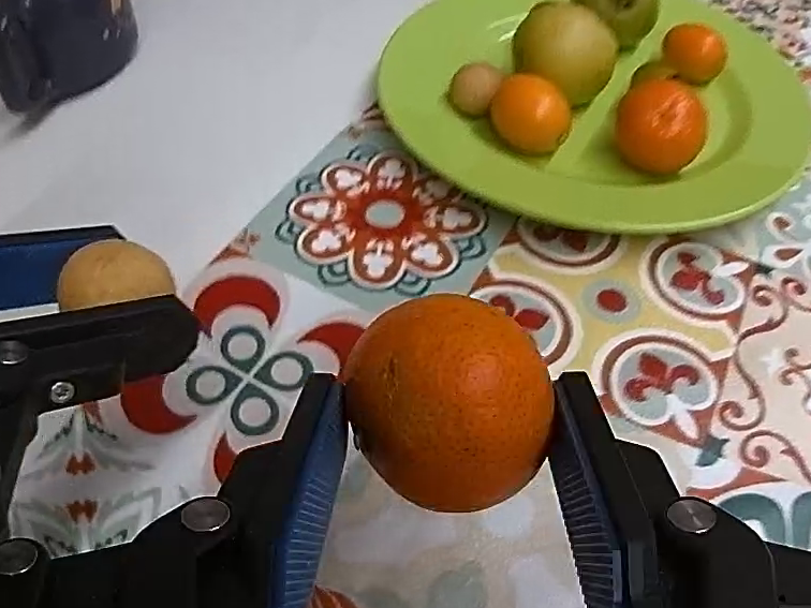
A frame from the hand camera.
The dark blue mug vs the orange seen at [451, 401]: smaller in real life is the orange.
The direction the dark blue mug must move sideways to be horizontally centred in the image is right.
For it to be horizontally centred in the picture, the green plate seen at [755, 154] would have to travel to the left.
